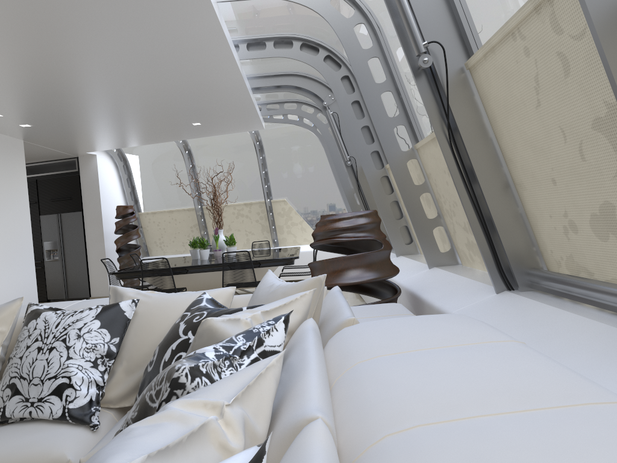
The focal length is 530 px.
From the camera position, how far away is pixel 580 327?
1.97 metres

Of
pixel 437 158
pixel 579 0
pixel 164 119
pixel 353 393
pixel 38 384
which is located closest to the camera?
pixel 353 393

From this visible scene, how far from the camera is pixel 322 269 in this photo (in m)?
3.57

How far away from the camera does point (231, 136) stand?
1075 cm

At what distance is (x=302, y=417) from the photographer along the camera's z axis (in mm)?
896

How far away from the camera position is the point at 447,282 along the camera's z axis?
11.9 ft

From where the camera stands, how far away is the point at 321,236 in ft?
11.9

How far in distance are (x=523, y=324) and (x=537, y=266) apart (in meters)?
0.62

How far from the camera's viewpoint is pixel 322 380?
1.13 meters

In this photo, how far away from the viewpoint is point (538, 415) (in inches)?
33.3

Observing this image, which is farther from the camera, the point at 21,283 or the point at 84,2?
the point at 21,283

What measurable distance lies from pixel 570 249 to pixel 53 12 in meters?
3.87

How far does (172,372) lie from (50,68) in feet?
16.8

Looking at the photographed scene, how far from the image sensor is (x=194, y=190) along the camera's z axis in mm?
11238

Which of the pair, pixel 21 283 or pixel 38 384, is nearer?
pixel 38 384

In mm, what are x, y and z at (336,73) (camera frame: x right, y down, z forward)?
(308, -1735, 5883)

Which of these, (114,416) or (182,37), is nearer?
(114,416)

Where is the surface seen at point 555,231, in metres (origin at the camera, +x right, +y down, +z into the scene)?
(1.14, 0.00, 2.47)

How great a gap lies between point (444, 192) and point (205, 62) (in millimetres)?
2896

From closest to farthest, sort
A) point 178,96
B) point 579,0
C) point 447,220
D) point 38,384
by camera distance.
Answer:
1. point 579,0
2. point 38,384
3. point 447,220
4. point 178,96

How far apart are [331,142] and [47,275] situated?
6580 mm

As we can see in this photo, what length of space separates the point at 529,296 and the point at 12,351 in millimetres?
2374

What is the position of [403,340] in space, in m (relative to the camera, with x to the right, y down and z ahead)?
(0.25, 0.29, 1.42)
